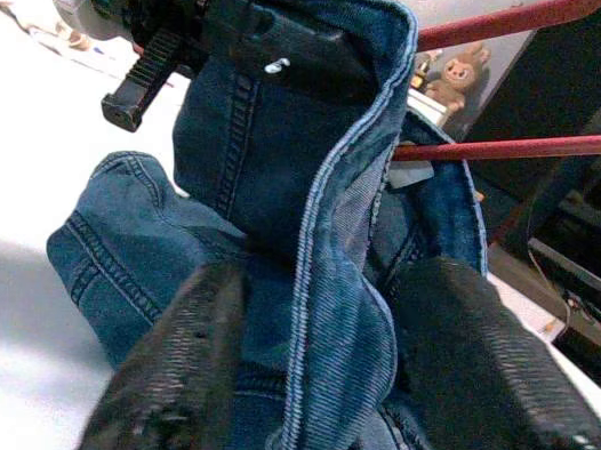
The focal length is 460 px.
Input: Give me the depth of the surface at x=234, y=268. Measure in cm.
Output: 10.5 cm
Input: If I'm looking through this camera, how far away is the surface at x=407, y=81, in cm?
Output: 14.1 cm
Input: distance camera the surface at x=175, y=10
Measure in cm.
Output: 17.9 cm
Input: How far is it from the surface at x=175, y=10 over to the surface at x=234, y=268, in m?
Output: 0.124 m
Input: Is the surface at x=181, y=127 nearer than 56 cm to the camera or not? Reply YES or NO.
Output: YES
